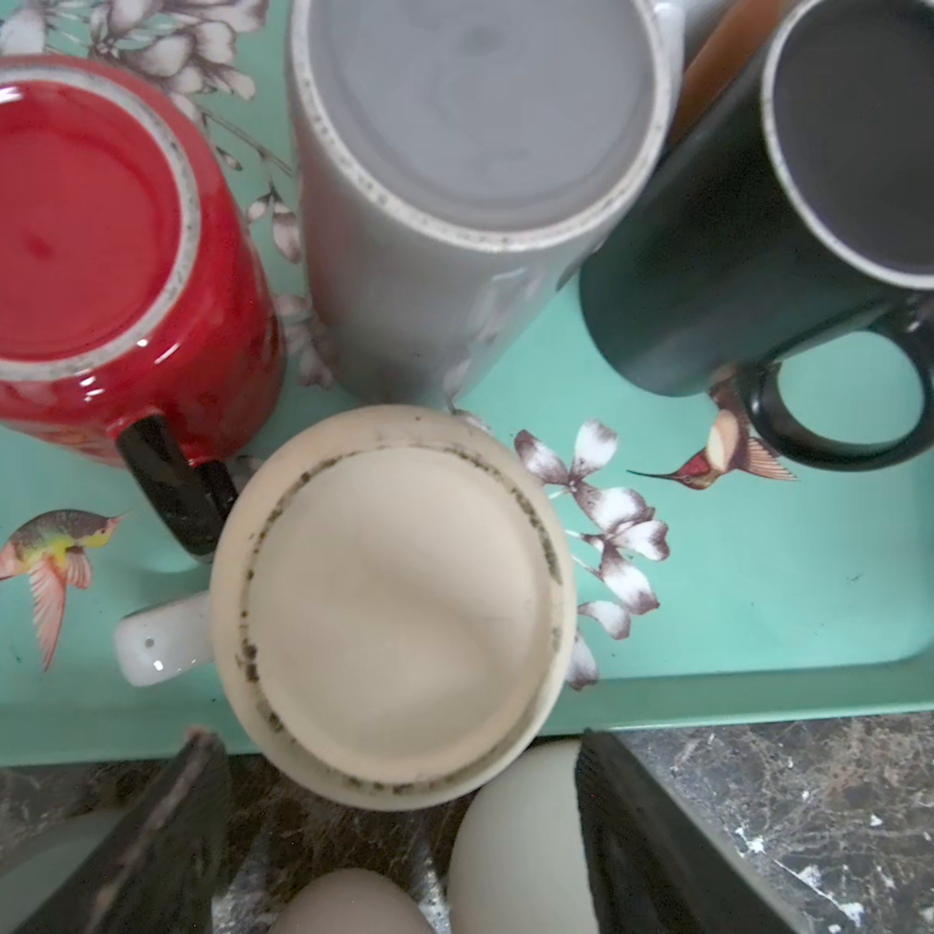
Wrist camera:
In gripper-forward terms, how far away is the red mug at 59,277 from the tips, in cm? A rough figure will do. 6
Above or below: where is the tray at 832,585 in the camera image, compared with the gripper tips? Above
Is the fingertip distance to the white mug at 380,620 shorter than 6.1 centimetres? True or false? True
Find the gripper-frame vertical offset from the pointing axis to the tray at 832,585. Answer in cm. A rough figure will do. down by 5
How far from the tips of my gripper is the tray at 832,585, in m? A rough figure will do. 0.22
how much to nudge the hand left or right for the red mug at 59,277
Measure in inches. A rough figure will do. left by 3
